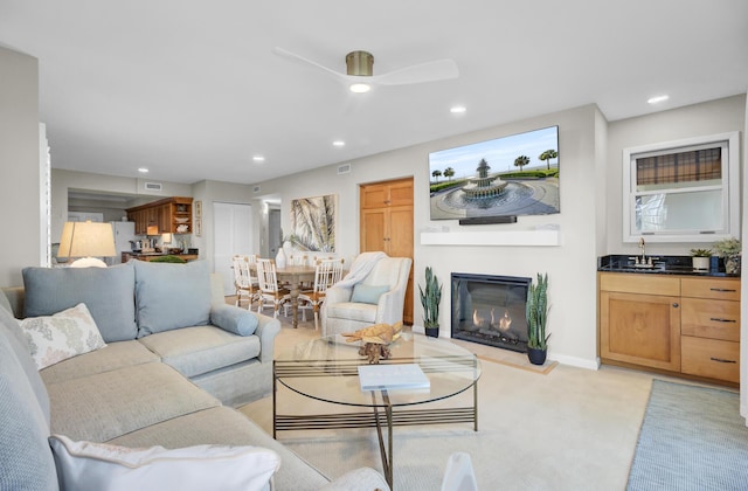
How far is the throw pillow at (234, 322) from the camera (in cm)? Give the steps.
Opposite edges: (210, 311), (257, 327)
Physical size ≈ 35.6 cm
Size in pixels = sqrt((257 - 210)^2 + (327 - 311)^2) = 50 px
Focal length ≈ 360 px
Depth = focal length * physical size / size in pixels = 360 * 35.6 / 50 = 256.3 cm
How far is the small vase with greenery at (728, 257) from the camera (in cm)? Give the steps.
Opposite edges: (731, 237), (731, 274)
Physical size ≈ 29.4 cm
Size in pixels = 274 - 237 = 37 px
Depth = focal length * physical size / size in pixels = 360 * 29.4 / 37 = 286.1 cm
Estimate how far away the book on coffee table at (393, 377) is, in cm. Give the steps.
Opposite edges: (358, 378), (426, 376)
Physical size ≈ 35.3 cm
Size in pixels = sqrt((426 - 358)^2 + (378 - 376)^2) = 68 px
Depth = focal length * physical size / size in pixels = 360 * 35.3 / 68 = 186.9 cm
